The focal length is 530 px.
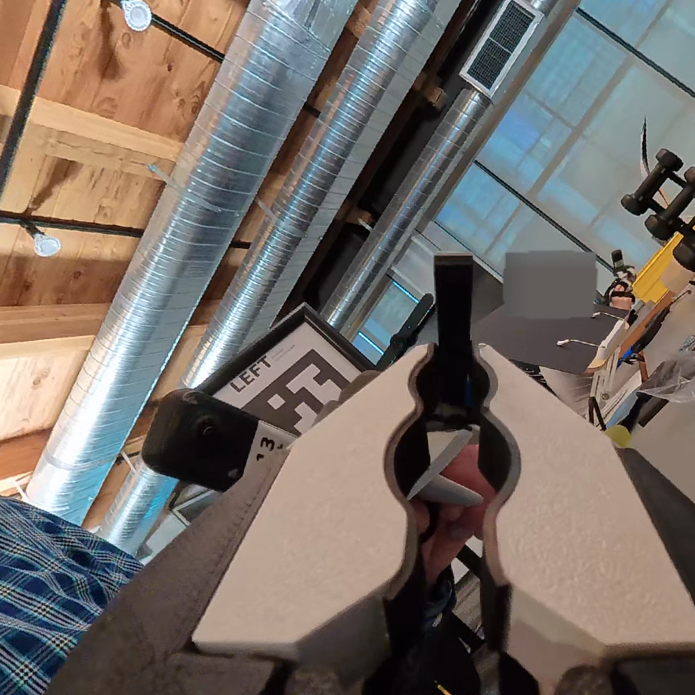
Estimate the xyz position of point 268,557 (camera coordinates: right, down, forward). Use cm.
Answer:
(-1.0, 3.0, 7.5)

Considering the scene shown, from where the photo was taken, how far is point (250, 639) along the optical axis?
64 mm

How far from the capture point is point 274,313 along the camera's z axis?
433.5 centimetres

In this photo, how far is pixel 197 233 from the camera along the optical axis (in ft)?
10.869

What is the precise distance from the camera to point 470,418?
0.139 m

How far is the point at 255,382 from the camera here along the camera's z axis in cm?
86.0

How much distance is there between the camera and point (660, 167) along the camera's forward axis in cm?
109.0

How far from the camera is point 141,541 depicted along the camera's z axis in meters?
5.285

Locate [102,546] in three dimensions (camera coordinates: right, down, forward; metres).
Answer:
(-0.179, 0.155, 0.434)

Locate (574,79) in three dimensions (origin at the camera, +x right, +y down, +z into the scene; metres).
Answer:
(2.119, -2.443, 4.750)

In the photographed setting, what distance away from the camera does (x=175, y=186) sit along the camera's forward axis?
126.57 inches

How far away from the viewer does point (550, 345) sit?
3.341 ft
